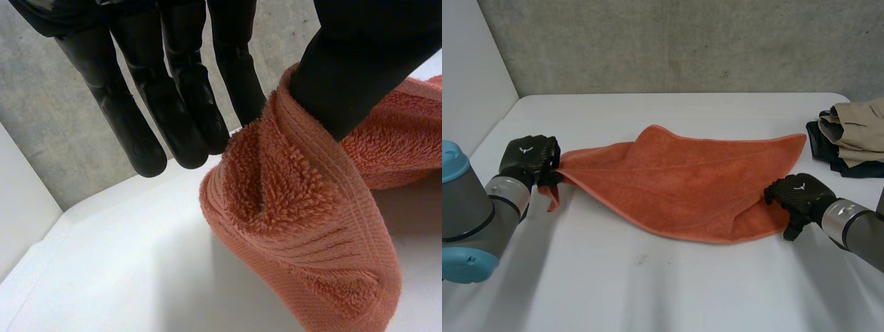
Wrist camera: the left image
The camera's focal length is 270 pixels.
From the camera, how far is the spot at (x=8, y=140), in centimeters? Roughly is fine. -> around 54 cm
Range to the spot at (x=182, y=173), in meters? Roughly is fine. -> around 0.50 m
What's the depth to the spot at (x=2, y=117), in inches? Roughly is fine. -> around 22 in
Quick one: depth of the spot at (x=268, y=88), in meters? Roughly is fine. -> around 0.66 m
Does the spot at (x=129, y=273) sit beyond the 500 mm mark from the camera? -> no
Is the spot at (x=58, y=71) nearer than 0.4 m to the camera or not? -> no
